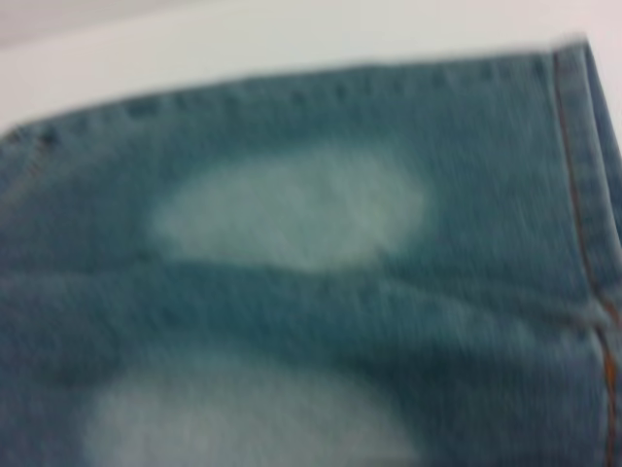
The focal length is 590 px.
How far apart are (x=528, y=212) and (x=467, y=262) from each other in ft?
0.130

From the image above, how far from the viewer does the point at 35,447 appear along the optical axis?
318 mm

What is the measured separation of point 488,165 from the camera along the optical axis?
1.043ft

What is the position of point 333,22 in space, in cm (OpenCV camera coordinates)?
(1.1, -14.9, 41.7)

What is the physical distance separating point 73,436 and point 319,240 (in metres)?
0.167

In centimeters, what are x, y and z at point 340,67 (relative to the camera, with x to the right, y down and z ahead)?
(1.5, -11.1, 39.2)

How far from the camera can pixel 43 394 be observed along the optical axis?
33.3 centimetres

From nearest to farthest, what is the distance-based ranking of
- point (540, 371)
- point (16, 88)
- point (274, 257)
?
point (540, 371) < point (274, 257) < point (16, 88)

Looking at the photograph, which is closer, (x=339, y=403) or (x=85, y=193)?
(x=339, y=403)

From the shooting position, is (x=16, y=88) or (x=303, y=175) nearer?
(x=303, y=175)

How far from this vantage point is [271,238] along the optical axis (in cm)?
34.1

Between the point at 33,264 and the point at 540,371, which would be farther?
the point at 33,264

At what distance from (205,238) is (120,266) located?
0.186 feet

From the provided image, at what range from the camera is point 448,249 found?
30.1 cm

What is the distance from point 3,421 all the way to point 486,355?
26.5 cm

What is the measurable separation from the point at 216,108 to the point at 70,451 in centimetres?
23.2

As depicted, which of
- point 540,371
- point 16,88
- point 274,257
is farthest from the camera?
point 16,88

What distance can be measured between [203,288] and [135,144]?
149 millimetres

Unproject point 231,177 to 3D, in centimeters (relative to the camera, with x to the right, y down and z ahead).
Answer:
(-5.5, -3.6, 37.4)

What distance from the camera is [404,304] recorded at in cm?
27.8

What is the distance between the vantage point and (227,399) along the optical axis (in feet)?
0.975

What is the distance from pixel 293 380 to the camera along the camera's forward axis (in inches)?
11.39

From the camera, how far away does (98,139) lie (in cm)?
43.0
